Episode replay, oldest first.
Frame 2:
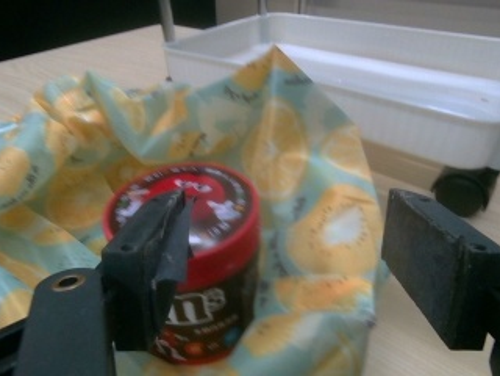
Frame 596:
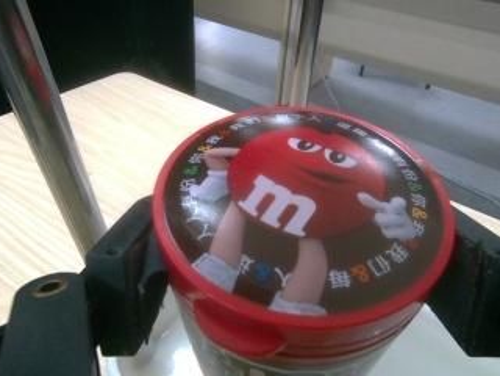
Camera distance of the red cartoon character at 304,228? 6.9 centimetres.
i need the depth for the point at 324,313 5.6 centimetres.
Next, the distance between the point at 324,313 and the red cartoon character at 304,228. 1.8 centimetres.
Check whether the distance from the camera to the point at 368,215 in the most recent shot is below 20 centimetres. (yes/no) Yes.
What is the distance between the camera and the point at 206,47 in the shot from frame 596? 239.0 centimetres.
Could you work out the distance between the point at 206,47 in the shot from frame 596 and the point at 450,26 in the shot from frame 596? 156.7 centimetres.
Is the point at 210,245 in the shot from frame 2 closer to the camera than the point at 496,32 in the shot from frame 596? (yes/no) Yes.
